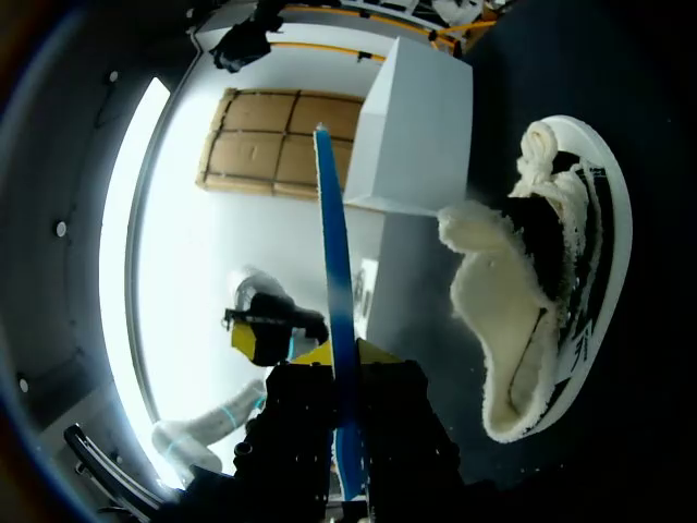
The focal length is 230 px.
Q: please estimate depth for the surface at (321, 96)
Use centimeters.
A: 131.8cm
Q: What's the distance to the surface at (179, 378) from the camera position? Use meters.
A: 1.399m
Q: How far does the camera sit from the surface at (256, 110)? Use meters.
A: 1.292m
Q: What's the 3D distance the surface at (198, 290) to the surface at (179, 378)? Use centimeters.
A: 89.5cm
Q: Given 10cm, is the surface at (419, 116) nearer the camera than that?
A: No
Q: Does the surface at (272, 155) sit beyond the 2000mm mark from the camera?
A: No
